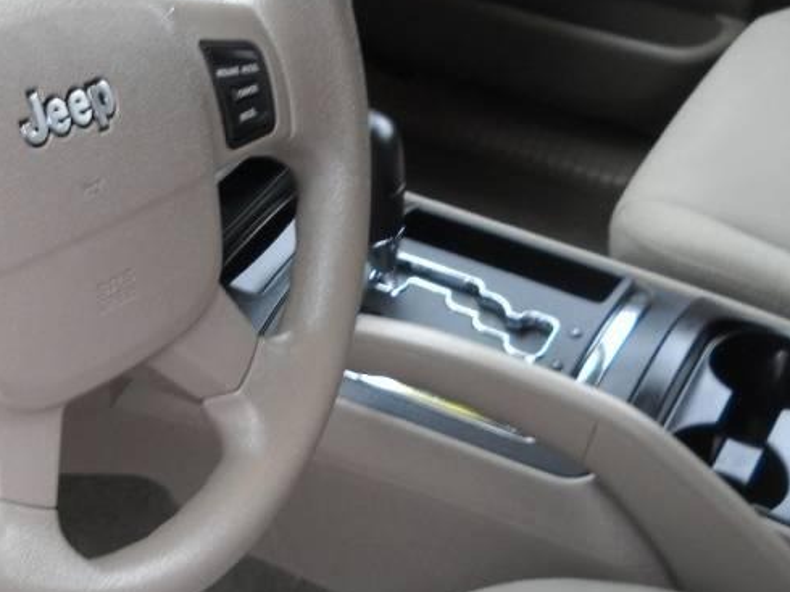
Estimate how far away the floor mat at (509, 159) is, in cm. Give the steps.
Edge pixels: (369, 85), (638, 167)
Actual size: about 38.1 cm
Apparent size = sqrt((638 - 369)^2 + (167 - 85)^2) = 281 px
Focal length: about 1710 px
Depth = focal length * actual size / apparent size = 1710 * 38.1 / 281 = 231.9 cm
